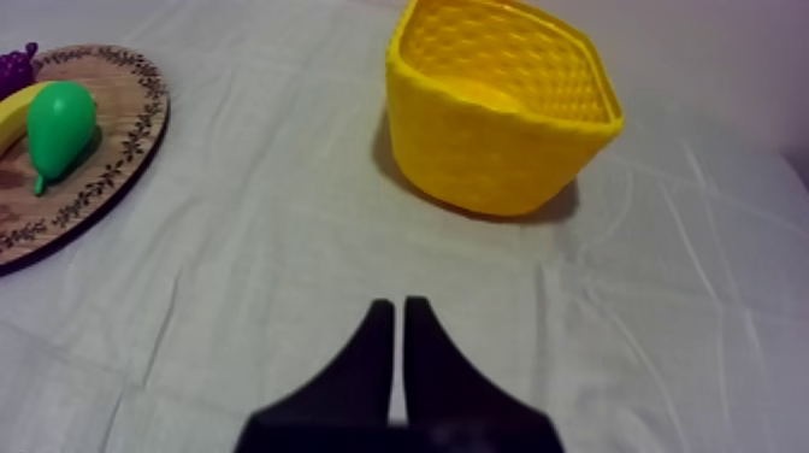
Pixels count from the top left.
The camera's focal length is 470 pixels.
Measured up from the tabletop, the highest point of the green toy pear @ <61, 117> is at 55 mm.
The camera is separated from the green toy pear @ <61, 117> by 277 mm.
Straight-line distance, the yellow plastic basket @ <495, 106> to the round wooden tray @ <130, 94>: 330 mm.
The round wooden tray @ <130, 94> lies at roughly 364 mm from the camera.
